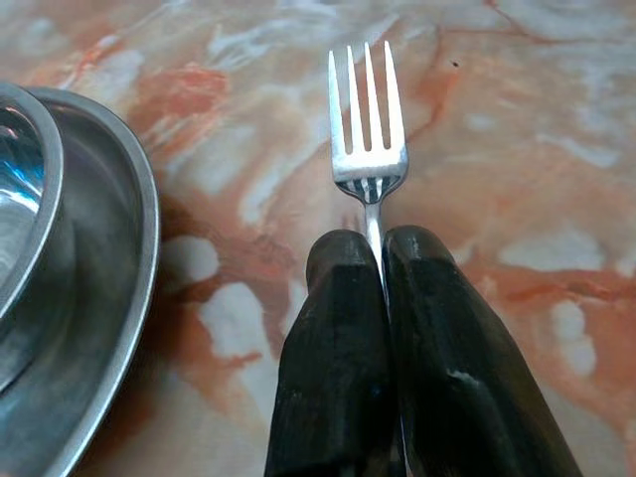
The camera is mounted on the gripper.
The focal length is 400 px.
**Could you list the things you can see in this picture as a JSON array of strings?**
["metal fork", "black gripper fingers", "round metal dishes", "marble-patterned surface"]

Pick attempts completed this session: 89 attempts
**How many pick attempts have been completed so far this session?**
89 attempts

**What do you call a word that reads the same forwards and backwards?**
A palindrome

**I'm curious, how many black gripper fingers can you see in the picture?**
There are two black gripper fingers.

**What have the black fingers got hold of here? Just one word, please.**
Fork

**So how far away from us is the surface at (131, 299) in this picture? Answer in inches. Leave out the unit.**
4.5

